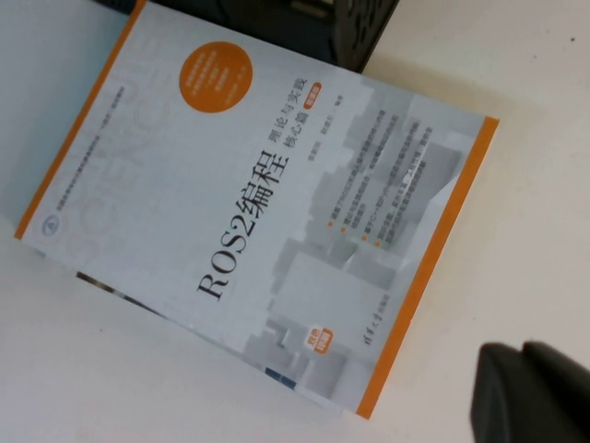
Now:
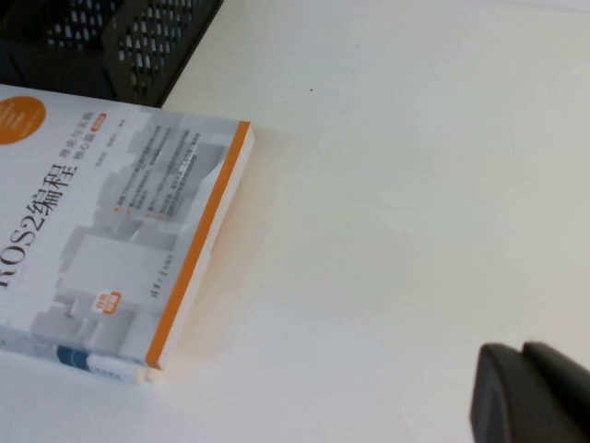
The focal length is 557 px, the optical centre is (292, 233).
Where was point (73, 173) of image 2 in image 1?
[284, 165]
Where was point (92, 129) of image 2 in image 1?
[305, 105]
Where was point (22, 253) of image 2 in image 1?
[233, 261]
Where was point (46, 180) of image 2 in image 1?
[255, 171]
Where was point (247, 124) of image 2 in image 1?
[495, 122]
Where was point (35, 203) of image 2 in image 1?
[244, 200]
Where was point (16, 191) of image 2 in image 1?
[224, 179]
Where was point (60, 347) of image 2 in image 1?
[268, 369]
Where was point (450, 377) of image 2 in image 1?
out of view
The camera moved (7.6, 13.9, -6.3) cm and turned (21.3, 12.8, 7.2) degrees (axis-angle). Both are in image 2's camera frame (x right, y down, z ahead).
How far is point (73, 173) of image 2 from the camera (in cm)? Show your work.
In image 1: (284, 165)
Lens distortion: small
With the camera's turn undone = (284, 165) rotated by (-21.3, -12.8, -7.2) degrees = (159, 387)
Shift in y = 387 - 173 = 214 px
Pixels from centre = 387 - 233 = 154 px
Depth = (focal length * move down - pixels from centre * move ahead) / shift = (557 * 13.9 - 154 * (-6.3)) / 214 = (7742.3 - (-970.2)) / 214 = 8712.5 / 214 = 40.7 cm
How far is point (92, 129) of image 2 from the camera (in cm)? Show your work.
In image 1: (305, 105)
Lens distortion: small
With the camera's turn undone = (305, 105) rotated by (-21.3, -12.8, -7.2) degrees = (175, 322)
Shift in y = 322 - 129 = 193 px
Pixels from centre = 322 - 233 = 89 px
Depth = (focal length * move down - pixels from centre * move ahead) / shift = (557 * 13.9 - 89 * (-6.3)) / 193 = (7742.3 - (-560.7)) / 193 = 8303 / 193 = 43.0 cm
